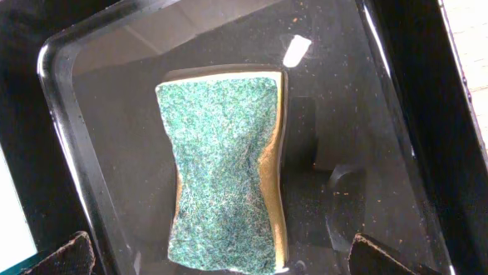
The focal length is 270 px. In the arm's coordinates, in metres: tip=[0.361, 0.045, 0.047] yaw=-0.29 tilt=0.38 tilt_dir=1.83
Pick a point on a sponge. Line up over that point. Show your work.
Sponge: pixel (222, 167)
Spot straight below the gripper: (231, 220)
Error right in the image ≈ -0.004 m
Error up in the image ≈ 0.024 m
Image right, in the arm's axes = (cos(yaw), sin(yaw)) = (cos(-0.29), sin(-0.29)) = (0.958, -0.286)
Image up, in the arm's axes = (-sin(yaw), cos(yaw)) = (0.286, 0.958)
Move = error right × image right + error up × image up = -0.004 × (0.958, -0.286) + 0.024 × (0.286, 0.958) = (0.003, 0.024) m
Goal = tip + move = (0.361, 0.045) + (0.003, 0.024) = (0.364, 0.069) m
Distance to move = √(0.003² + 0.024²) = 0.024 m
Lined up before moving (within 0.02 m)? 0.024 ≥ 0.02, so no
